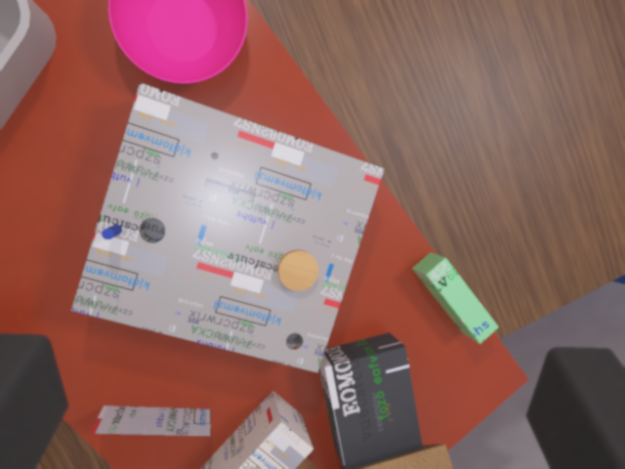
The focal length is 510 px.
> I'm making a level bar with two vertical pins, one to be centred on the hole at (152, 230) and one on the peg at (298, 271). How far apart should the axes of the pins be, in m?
Approximately 0.11 meters.
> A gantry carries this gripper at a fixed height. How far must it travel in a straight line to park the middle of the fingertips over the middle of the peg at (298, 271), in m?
Approximately 0.06 meters.
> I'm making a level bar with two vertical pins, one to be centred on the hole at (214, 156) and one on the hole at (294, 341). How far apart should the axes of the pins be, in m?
Approximately 0.16 meters.
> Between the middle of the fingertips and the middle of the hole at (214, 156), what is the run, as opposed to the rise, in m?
Approximately 0.05 meters.
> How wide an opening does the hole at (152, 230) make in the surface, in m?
Approximately 0.02 meters.
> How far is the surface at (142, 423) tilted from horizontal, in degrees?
Approximately 90°.
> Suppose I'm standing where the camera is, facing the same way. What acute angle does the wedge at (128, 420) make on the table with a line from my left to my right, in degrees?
Approximately 7°.
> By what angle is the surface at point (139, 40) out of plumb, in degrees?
Approximately 48°.
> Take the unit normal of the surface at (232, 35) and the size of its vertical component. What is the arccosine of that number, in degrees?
Approximately 50°.
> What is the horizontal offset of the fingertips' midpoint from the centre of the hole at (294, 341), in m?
Approximately 0.11 meters.
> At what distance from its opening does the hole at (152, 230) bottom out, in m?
Approximately 0.03 meters.
